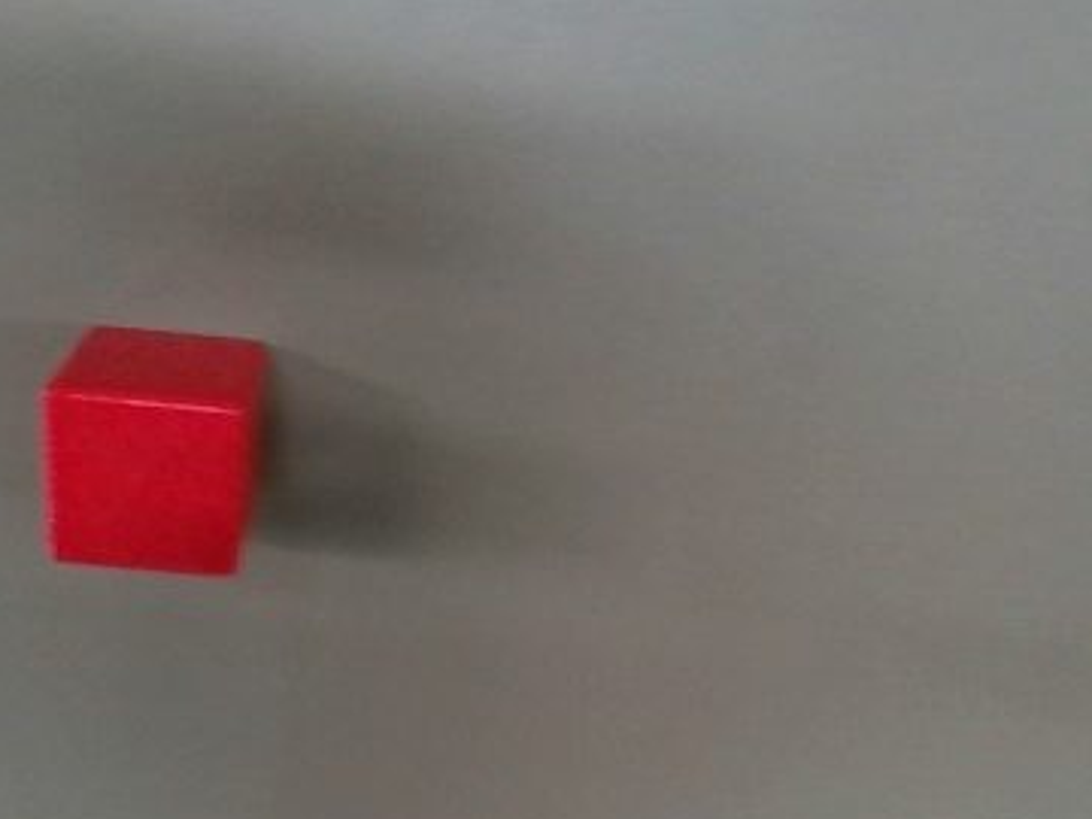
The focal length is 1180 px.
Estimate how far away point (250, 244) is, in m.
0.314
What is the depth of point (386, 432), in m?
0.336
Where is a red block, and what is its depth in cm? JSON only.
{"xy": [153, 414], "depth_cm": 28.3}
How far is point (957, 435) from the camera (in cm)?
33.5
